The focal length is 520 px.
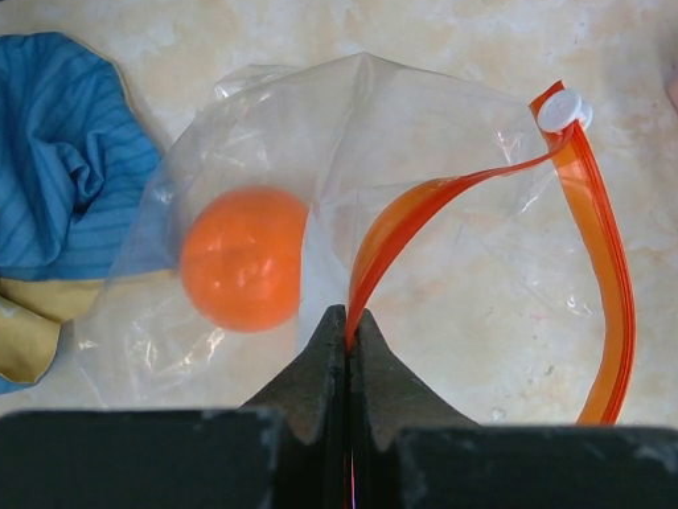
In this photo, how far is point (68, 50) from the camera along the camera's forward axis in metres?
0.33

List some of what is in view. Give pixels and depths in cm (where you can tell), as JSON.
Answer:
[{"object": "white slider", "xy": [566, 109]}, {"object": "orange ball", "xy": [243, 259], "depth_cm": 28.4}, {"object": "clear zip-top bag", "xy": [447, 202]}]

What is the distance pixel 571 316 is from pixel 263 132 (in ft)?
0.76

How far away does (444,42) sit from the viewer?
0.34 meters

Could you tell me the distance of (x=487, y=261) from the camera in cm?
33.2

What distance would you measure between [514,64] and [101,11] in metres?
0.28

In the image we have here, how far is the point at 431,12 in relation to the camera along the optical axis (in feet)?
1.11

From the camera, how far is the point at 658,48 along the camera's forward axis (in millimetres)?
333

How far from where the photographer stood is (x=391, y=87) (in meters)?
0.34

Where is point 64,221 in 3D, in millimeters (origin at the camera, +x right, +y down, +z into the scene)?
(-165, -20, 311)

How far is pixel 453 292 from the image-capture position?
33.2 centimetres

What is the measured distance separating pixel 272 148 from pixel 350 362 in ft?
0.83

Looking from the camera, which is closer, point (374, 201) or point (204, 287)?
point (204, 287)

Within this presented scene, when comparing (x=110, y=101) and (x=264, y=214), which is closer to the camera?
(x=264, y=214)

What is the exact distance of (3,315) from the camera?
0.32m

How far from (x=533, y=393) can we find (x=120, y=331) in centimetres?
27.1

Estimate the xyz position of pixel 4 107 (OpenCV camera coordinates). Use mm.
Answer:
(-209, -92, 323)

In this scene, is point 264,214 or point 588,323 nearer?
point 264,214
